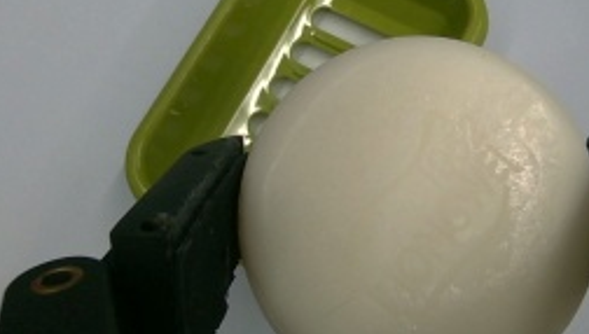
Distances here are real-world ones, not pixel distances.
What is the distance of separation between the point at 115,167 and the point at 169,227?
161 millimetres

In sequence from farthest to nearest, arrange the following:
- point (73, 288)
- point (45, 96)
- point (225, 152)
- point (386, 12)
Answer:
point (45, 96) > point (386, 12) > point (225, 152) > point (73, 288)

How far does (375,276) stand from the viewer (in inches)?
3.09

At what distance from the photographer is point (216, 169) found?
0.085 meters

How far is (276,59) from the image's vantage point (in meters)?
0.213

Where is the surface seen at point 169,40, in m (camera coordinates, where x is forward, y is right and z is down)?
(0.232, -0.055, -0.056)

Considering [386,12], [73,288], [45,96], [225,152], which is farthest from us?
[45,96]

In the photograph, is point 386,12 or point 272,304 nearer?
point 272,304

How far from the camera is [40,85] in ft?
0.771

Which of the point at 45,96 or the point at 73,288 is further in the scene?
the point at 45,96

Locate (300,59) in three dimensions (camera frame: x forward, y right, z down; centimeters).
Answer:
(21.4, 0.3, -4.6)

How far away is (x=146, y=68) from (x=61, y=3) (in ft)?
0.176

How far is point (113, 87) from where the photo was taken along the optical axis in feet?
0.754

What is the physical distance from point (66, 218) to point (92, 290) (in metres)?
0.164

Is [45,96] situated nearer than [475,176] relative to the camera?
No

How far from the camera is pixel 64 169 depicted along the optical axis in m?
0.224

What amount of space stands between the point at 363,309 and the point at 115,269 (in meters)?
0.036

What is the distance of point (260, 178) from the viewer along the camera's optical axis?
8.6cm

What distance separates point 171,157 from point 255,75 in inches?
1.87

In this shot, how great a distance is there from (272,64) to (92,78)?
0.081 metres

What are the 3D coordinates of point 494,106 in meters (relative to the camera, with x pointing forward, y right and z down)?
(0.079, 0.033, -0.010)

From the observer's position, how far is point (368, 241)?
79 millimetres

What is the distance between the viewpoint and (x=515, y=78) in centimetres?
8.0
